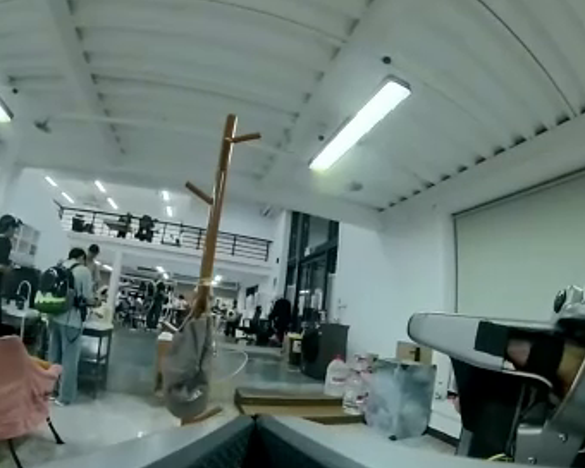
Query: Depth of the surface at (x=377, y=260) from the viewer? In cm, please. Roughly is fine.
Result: 431 centimeters
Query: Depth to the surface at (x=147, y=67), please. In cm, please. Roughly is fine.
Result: 196 centimeters
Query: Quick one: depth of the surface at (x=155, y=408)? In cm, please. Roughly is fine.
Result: 222 centimeters
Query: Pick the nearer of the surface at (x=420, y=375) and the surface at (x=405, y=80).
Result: The surface at (x=405, y=80)
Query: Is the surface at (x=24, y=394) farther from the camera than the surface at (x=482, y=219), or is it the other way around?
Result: The surface at (x=482, y=219)
